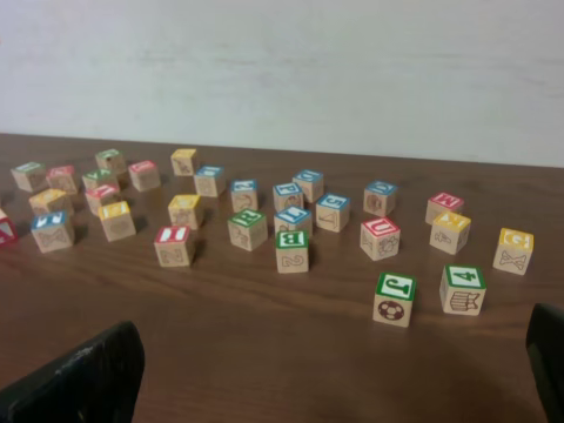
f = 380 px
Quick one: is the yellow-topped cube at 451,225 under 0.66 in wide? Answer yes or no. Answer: No.
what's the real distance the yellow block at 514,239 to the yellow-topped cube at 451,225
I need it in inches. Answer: 2.3
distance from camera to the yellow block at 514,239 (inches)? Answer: 14.5
